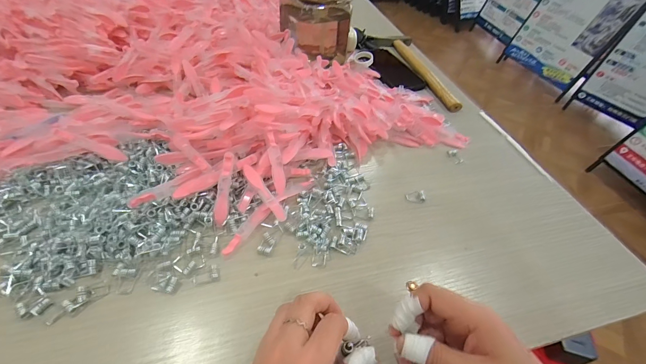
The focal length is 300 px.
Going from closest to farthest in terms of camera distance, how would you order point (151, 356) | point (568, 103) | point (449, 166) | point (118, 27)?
1. point (151, 356)
2. point (449, 166)
3. point (118, 27)
4. point (568, 103)

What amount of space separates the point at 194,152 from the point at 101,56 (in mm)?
276

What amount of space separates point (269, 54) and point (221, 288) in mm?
357

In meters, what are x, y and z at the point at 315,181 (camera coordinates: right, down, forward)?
(-0.009, -0.001, 0.378)

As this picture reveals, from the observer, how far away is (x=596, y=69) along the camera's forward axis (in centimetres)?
181.3

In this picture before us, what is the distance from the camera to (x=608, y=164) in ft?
4.783

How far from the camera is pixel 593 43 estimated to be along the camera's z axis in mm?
1832

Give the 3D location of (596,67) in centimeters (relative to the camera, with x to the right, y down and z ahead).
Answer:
(163.9, -68.4, 181.7)

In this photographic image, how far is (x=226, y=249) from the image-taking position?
0.995 ft

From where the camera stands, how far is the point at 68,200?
0.321 metres

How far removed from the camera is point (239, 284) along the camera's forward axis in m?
0.287

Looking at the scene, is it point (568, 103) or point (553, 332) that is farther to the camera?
point (568, 103)

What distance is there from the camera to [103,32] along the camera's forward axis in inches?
18.58

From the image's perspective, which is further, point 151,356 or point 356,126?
point 356,126

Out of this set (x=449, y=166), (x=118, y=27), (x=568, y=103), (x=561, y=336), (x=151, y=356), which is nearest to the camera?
(x=151, y=356)

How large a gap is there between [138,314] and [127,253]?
0.203 ft

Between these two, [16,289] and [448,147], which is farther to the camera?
[448,147]

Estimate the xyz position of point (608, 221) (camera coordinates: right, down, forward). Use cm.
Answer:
(137.2, 18.8, 145.6)

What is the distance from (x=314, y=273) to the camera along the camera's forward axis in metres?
0.299

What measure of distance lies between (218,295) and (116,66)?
0.388 meters

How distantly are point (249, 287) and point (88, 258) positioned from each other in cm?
15.2

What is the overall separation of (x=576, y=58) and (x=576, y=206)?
209.5 centimetres

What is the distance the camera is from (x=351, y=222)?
34.0 centimetres
